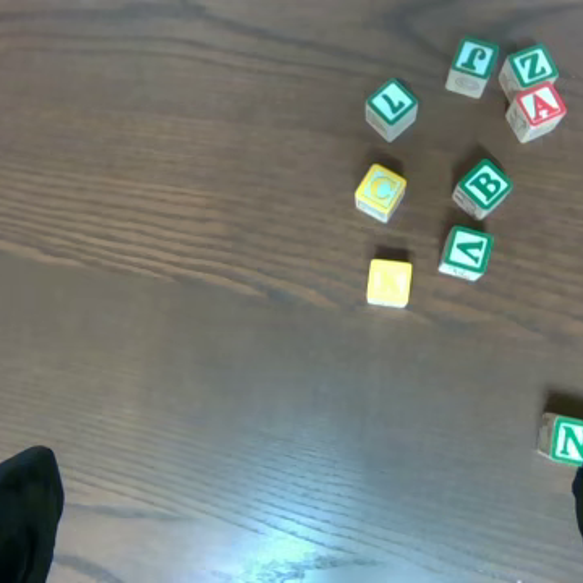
From the tips of the fingers, how far forward along the approach axis is the yellow-topped cube at (382, 187)?
Options: 0.322 m | 0.163 m | 0.452 m | 0.229 m
0.322 m

Please say whether the yellow-topped cube at (382, 187) lies to the right of the robot's hand.
Options: No | Yes
Yes

